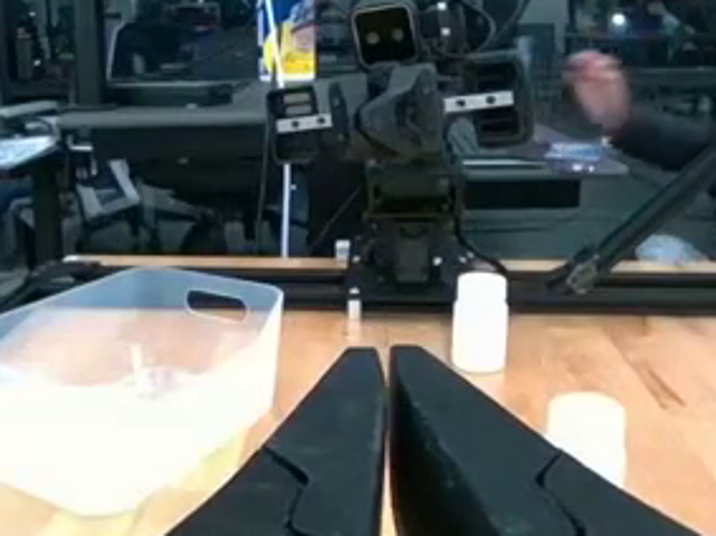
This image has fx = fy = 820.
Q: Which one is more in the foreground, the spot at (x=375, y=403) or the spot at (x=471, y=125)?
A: the spot at (x=375, y=403)
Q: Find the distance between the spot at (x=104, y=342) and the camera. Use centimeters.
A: 59.9cm
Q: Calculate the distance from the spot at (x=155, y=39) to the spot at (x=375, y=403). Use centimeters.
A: 268.4cm
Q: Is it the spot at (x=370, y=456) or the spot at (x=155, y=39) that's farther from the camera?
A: the spot at (x=155, y=39)
